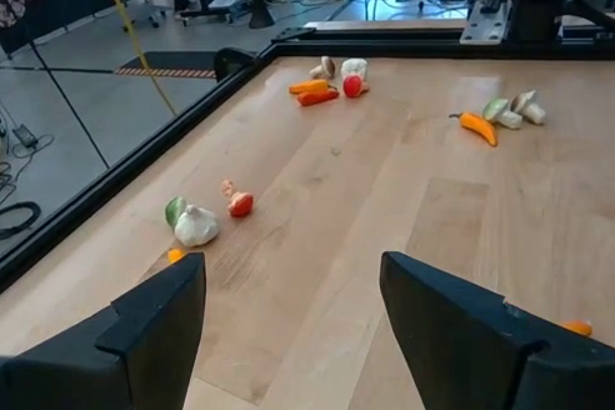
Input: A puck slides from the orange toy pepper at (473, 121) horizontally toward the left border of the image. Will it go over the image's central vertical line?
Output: Yes.
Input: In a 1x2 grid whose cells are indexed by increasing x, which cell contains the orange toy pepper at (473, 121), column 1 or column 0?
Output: Column 1.
